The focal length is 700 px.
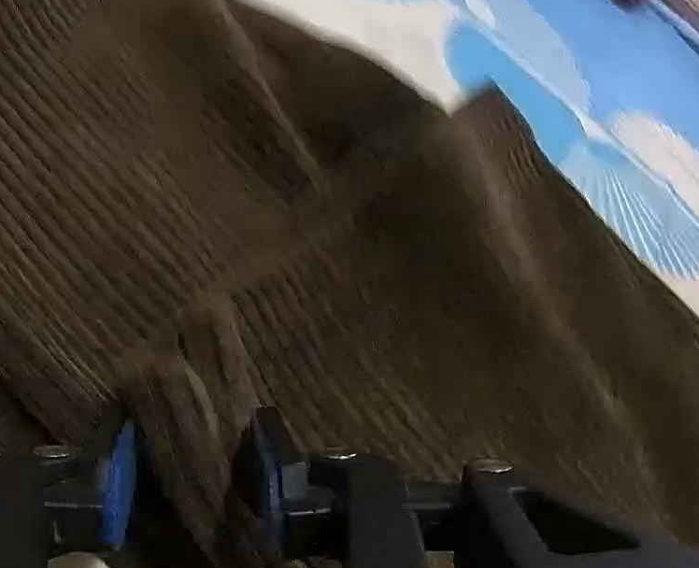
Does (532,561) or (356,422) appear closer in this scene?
(532,561)

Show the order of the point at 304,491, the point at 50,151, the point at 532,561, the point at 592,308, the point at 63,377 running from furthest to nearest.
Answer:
the point at 592,308 > the point at 50,151 > the point at 63,377 > the point at 304,491 > the point at 532,561

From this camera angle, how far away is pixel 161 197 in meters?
0.241

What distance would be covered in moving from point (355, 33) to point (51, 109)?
0.237m

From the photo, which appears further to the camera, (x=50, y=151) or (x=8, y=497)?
(x=50, y=151)

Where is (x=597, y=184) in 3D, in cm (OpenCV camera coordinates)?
(17.4, -6.6, 46.2)

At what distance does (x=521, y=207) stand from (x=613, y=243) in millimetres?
57

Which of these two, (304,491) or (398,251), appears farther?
(398,251)

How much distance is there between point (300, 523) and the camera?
0.303 ft

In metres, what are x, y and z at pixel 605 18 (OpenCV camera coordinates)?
(0.319, -0.306, 0.762)

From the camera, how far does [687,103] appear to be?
0.730m

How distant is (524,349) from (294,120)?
134mm

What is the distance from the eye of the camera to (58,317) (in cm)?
19.6

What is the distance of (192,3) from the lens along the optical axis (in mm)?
298

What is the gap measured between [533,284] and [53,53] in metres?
0.208

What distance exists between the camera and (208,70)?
0.284m

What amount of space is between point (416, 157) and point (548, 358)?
8.8cm

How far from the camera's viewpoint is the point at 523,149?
11.83 inches

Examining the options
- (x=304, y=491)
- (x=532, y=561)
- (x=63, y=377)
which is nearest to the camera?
(x=532, y=561)

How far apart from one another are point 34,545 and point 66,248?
0.516ft

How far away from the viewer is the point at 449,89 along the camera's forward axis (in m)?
0.436

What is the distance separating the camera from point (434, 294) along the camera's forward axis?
24.3 centimetres

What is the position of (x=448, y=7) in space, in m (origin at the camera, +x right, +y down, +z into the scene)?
(0.085, -0.214, 0.524)
